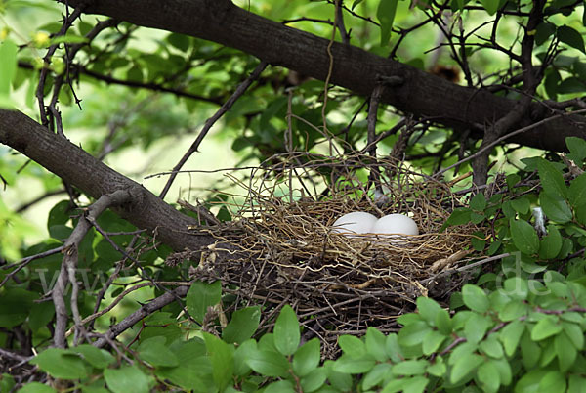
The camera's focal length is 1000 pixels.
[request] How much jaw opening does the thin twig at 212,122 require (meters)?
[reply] 0.007 meters
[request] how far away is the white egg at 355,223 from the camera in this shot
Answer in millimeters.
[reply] 770 millimeters
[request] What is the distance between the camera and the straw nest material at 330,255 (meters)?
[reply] 0.710 meters
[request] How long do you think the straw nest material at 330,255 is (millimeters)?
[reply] 196 millimeters
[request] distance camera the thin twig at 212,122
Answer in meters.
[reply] 0.778 meters
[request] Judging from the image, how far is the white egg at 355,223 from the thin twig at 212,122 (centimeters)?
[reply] 13.6 centimeters
